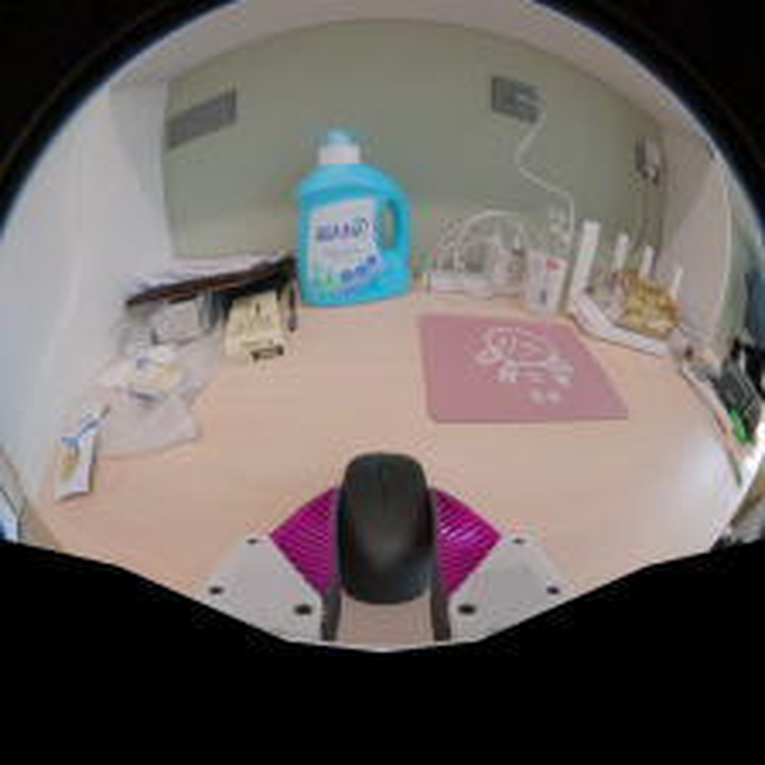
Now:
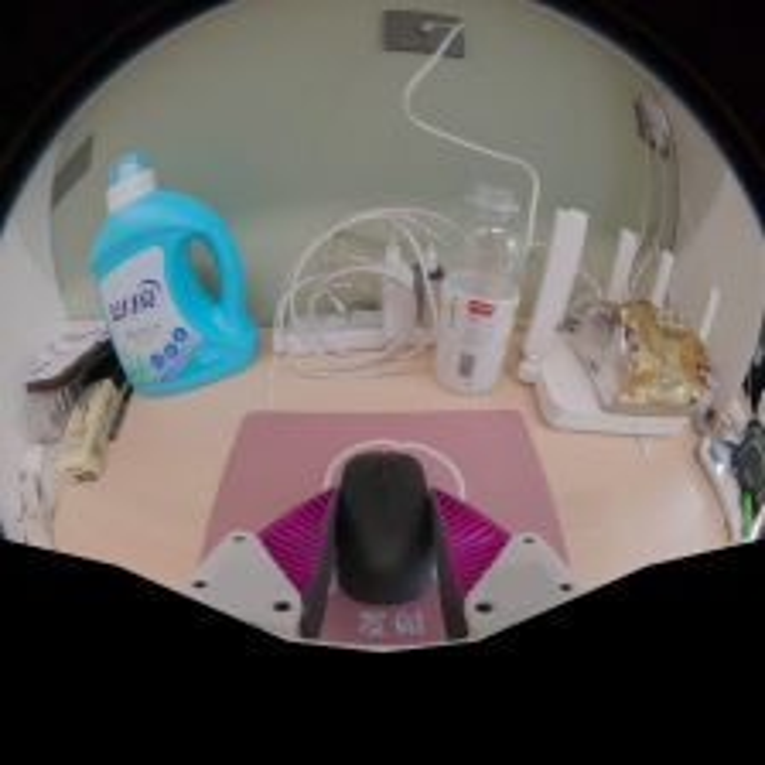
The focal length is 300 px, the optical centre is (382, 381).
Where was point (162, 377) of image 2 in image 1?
[344, 290]
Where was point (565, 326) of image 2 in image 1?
[587, 290]
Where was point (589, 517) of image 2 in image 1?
[616, 373]
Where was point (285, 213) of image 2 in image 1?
[429, 202]
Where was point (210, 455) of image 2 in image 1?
[405, 332]
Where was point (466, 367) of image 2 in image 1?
[543, 297]
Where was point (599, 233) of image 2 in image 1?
[606, 237]
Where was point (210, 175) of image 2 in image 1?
[377, 164]
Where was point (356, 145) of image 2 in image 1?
[476, 170]
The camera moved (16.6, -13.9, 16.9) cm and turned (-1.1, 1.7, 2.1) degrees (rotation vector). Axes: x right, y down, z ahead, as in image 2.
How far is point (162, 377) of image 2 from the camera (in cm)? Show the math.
Match in image 1: (344, 290)
Lens distortion: too large to triangulate
Depth by eye: about 26.0 cm
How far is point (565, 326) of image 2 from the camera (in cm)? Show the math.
Match in image 1: (587, 290)
Lens distortion: too large to triangulate
Depth by eye: about 32.1 cm
